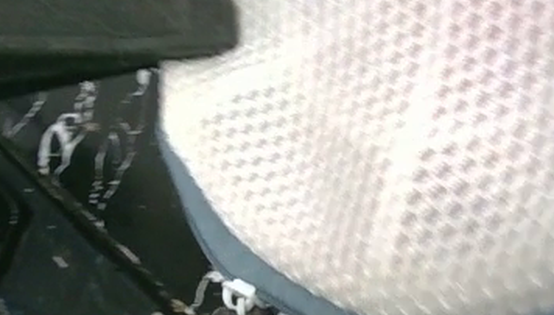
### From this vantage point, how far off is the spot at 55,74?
Roughly 6.8 inches.

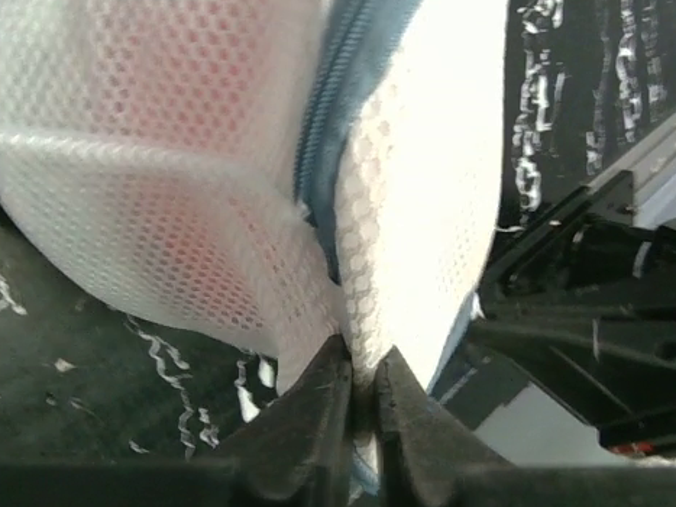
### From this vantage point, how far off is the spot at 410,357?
Roughly 5.7 inches.

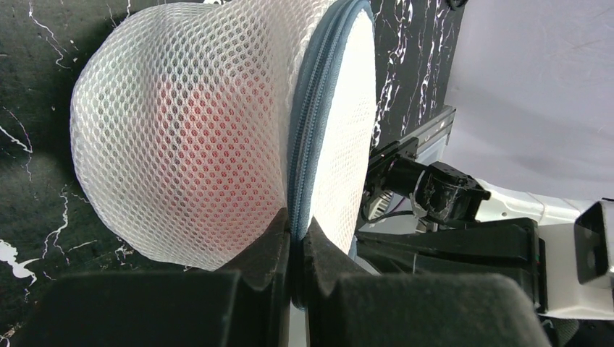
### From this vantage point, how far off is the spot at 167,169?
Roughly 5.7 inches.

